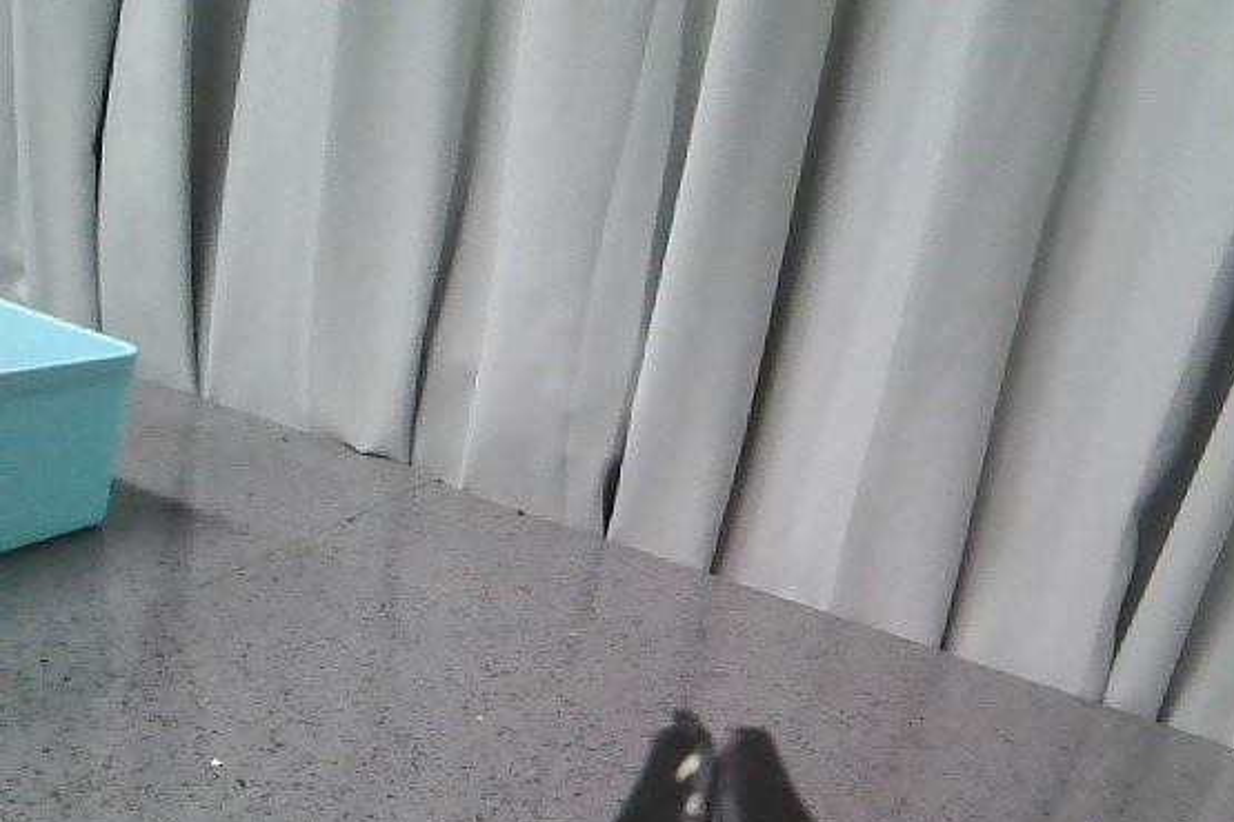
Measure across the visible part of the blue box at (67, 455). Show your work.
Actual size ≈ 11.4 cm
Opposite edges: (67, 323), (67, 529)
Size in the image = 529 - 323 = 206 px
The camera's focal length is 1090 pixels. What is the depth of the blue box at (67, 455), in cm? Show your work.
Depth = focal length × actual size / size in the image = 1090 × 11.4 / 206 = 60.3 cm
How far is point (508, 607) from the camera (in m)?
0.638
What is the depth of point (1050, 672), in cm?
71.6
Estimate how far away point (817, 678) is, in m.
0.644
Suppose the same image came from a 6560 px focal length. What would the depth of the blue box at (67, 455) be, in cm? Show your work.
Depth = focal length × actual size / size in the image = 6560 × 11.4 / 206 = 363.0 cm
